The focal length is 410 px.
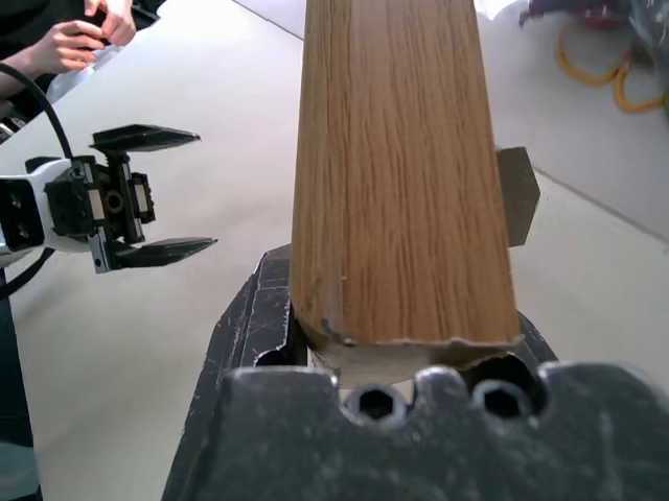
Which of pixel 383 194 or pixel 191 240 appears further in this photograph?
pixel 191 240

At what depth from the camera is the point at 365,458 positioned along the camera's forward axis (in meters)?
0.051

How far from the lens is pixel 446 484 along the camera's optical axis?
49 millimetres

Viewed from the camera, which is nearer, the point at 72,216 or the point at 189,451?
the point at 189,451

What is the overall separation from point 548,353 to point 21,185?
30.0cm

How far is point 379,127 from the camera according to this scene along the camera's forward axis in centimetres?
6.3

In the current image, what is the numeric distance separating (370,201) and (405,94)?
0.064ft

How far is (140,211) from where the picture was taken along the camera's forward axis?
0.294 metres

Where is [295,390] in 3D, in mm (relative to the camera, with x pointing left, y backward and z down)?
(5, -58, 20)

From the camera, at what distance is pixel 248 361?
0.066 m

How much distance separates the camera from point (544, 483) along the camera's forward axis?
0.048 m

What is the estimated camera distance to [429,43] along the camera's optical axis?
0.226 ft

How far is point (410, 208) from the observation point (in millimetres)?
61

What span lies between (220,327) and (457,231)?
0.043 m

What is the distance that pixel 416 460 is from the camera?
0.051 m

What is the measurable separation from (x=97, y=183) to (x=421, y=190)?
0.259m

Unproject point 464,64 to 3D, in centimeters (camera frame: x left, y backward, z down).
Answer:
(-2.3, -7.0, -3.2)

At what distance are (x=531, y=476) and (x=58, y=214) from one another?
292mm

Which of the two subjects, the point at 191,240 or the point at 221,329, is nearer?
the point at 221,329

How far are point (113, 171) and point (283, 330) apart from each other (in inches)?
10.16

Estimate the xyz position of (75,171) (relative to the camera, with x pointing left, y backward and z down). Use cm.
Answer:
(15.5, -25.1, -4.8)
